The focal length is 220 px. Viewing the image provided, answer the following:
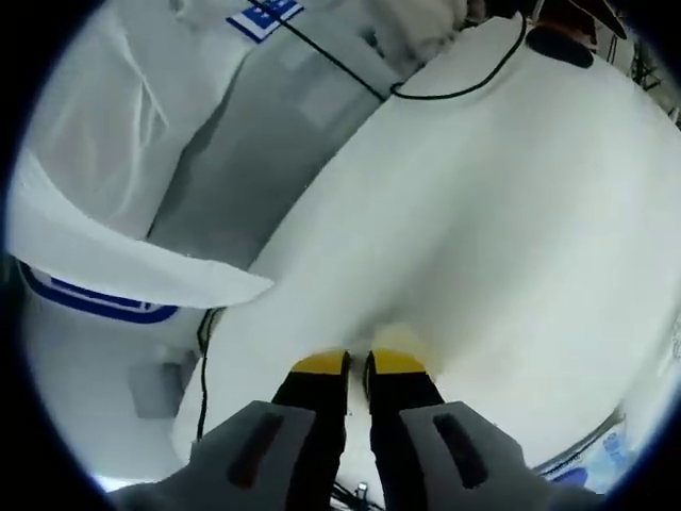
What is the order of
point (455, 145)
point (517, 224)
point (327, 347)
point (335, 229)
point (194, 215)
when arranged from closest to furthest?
1. point (517, 224)
2. point (455, 145)
3. point (327, 347)
4. point (335, 229)
5. point (194, 215)

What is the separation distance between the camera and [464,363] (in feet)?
0.446

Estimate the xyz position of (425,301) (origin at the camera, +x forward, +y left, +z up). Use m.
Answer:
(0.165, -0.056, -0.041)

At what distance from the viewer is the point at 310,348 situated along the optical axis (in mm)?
216

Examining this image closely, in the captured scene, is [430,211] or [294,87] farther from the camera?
[294,87]

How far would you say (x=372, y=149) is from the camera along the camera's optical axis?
0.749 ft

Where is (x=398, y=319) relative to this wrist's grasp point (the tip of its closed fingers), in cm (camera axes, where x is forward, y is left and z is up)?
(4.6, -2.6, -0.2)

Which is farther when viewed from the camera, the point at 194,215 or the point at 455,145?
the point at 194,215

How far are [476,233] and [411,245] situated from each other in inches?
2.15

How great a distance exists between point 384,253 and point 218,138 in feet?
0.779

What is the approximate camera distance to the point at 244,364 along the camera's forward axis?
275mm

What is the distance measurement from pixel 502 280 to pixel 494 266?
0.012 meters

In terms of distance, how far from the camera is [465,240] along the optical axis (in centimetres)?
15.8

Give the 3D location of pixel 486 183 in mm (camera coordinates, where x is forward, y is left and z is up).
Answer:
(155, -109, 53)

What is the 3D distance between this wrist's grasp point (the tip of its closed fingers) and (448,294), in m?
0.070

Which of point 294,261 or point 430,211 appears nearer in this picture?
point 430,211

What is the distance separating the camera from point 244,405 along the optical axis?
0.857ft

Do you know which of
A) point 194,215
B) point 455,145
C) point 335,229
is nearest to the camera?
point 455,145

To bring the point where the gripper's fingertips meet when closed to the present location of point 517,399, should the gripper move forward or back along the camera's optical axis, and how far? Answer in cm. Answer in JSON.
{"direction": "back", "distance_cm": 2.5}

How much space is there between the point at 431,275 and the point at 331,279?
98 millimetres

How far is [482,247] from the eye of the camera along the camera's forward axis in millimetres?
149

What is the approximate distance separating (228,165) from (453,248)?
0.267m

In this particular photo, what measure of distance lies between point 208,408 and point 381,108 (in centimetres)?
65.8

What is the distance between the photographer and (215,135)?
0.693 feet

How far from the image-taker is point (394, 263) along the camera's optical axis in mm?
187

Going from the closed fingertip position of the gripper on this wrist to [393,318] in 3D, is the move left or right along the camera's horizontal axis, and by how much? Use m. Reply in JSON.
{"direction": "right", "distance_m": 0.022}

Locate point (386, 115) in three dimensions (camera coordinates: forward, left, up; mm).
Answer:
(230, -40, 157)
